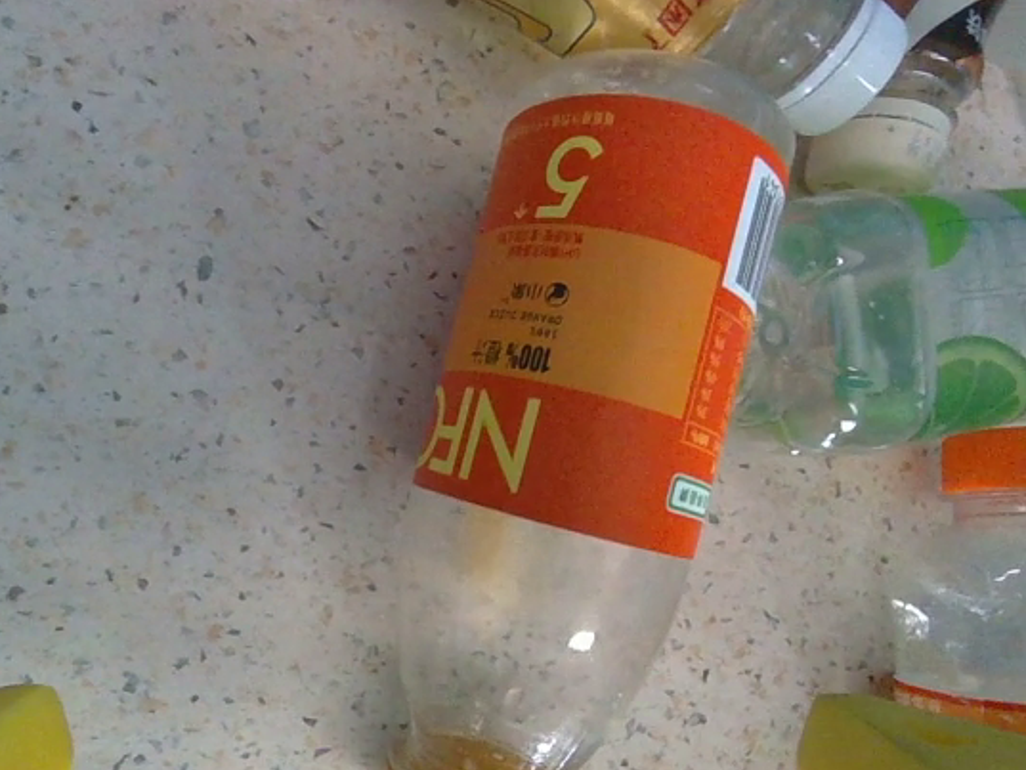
Question: Estimate depth: the orange-label bottle near (x=585, y=394).
[A] 127 millimetres
[B] 79 millimetres
Answer: [A]

Question: What is the longest measurement of the orange-label bottle near (x=585, y=394)?
[A] 150 millimetres
[B] 295 millimetres
[C] 76 millimetres
Answer: [C]

Question: What would you say the width of the orange-label bottle near (x=585, y=394) is?
[A] 113 millimetres
[B] 25 millimetres
[C] 53 millimetres
Answer: [C]

